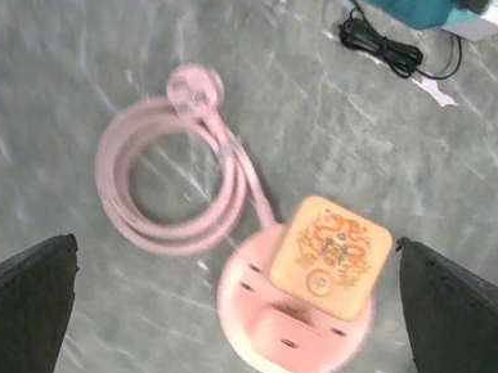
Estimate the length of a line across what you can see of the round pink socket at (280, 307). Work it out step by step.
Actual size: about 9.7 cm
Opposite edges: (227, 262), (345, 362)
Size in the image = sqrt((345 - 227)^2 + (362 - 262)^2) = 155 px
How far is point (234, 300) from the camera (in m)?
0.36
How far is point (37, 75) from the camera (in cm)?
39.4
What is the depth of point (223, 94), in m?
0.38
